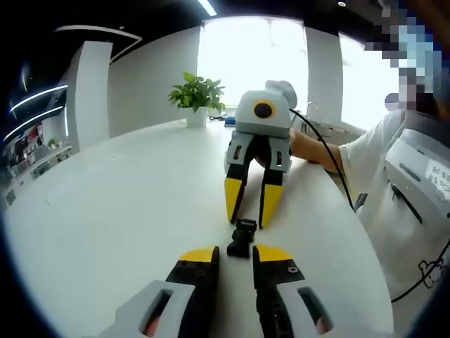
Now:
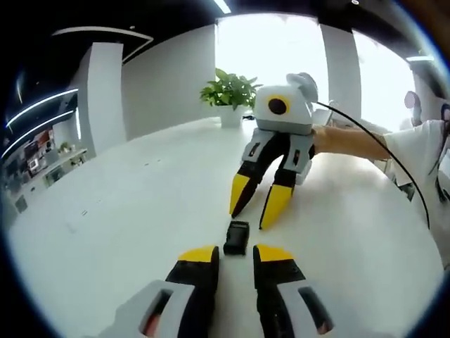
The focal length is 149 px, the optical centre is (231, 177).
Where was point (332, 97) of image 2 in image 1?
[311, 99]
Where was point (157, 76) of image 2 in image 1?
[141, 76]
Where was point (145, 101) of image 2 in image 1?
[129, 100]
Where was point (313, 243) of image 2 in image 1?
[165, 212]
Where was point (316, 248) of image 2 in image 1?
[163, 215]
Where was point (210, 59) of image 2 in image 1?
[193, 61]
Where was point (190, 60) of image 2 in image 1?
[174, 61]
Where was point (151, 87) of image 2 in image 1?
[135, 87]
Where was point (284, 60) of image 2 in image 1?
[264, 62]
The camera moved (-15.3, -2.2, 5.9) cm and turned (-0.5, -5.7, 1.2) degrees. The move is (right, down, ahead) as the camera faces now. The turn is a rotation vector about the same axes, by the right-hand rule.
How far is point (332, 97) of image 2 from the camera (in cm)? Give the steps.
Same point in image 1: (311, 99)
Lens distortion: too large to triangulate
Depth by eye ≈ 165.2 cm
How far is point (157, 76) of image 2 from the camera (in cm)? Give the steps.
Same point in image 1: (141, 76)
Lens distortion: too large to triangulate
Depth by eye ≈ 199.9 cm
